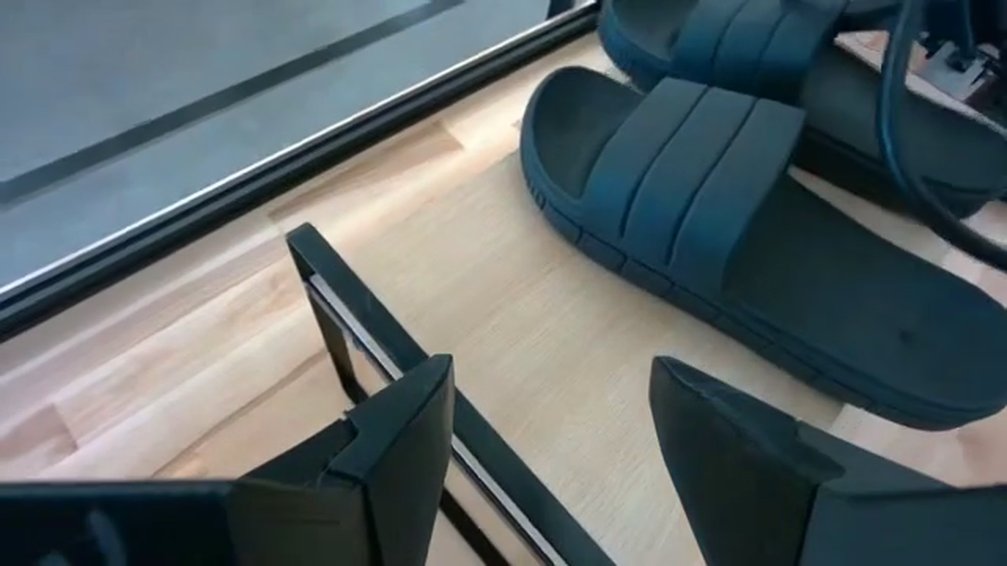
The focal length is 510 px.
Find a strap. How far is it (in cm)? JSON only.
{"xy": [749, 41], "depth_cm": 26.0}
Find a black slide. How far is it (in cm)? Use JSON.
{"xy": [663, 186], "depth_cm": 20.5}
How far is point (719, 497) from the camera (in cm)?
7.7
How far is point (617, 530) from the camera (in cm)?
18.7
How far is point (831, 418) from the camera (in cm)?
22.0
